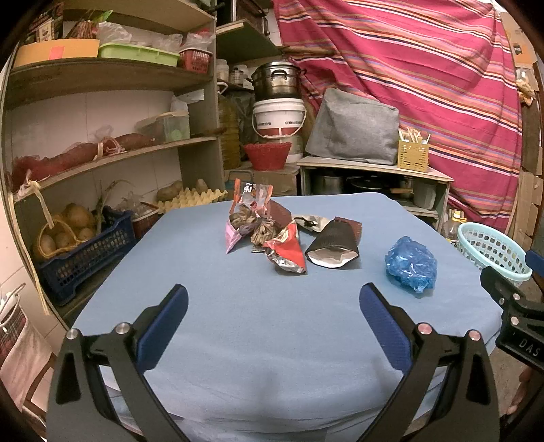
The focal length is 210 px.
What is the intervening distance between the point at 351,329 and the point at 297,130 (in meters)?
1.056

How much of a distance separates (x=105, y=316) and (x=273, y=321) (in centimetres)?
26.2

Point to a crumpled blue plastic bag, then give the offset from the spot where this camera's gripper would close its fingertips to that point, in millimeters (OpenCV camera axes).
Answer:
(411, 264), offset (191, 21, 107)

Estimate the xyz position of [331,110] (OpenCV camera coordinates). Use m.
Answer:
(0.288, -0.551, 0.886)

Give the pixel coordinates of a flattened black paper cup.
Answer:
(335, 250)

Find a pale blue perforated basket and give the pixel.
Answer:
(490, 252)

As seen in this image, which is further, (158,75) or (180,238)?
(158,75)

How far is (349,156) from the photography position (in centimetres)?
96.2

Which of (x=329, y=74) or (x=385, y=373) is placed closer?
(x=385, y=373)

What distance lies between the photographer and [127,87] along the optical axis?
55.1 centimetres

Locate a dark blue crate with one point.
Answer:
(85, 252)

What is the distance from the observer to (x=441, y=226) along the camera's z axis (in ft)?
2.572

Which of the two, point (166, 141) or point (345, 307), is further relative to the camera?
point (166, 141)

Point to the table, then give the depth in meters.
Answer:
(255, 340), 0.211 meters

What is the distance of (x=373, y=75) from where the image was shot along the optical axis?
89.7 cm

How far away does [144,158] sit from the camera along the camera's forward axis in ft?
2.549

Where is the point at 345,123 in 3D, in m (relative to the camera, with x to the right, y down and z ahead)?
(0.349, -0.480, 0.880)

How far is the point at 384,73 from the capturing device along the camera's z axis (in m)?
0.851

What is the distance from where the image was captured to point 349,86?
3.220 ft

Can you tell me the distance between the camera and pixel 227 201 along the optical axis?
649 millimetres

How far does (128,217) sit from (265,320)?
504 millimetres

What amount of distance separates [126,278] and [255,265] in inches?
9.76
